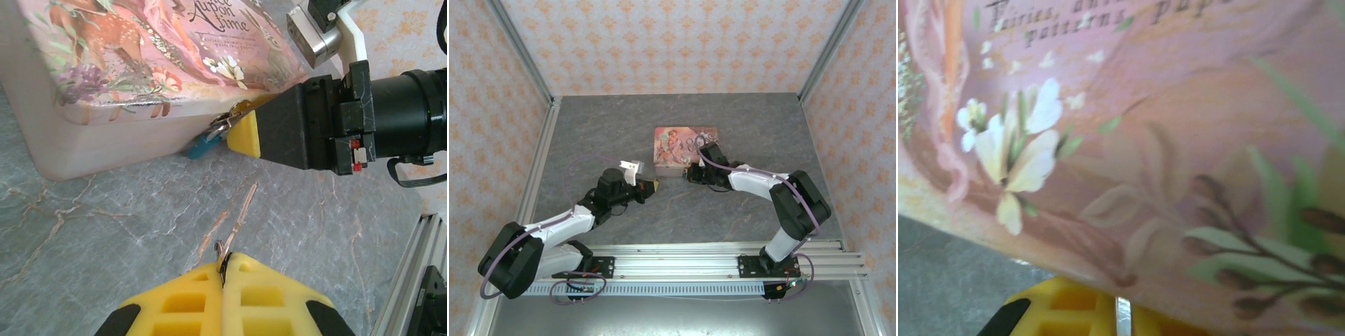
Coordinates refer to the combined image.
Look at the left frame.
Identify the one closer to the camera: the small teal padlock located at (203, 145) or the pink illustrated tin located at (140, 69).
the pink illustrated tin
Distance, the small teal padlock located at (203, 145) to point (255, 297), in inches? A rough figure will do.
7 in
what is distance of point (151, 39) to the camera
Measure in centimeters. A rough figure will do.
16 cm
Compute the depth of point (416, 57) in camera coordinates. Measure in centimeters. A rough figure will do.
58 cm
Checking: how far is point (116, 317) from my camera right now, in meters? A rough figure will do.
0.06 m
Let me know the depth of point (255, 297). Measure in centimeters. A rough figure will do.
7 cm
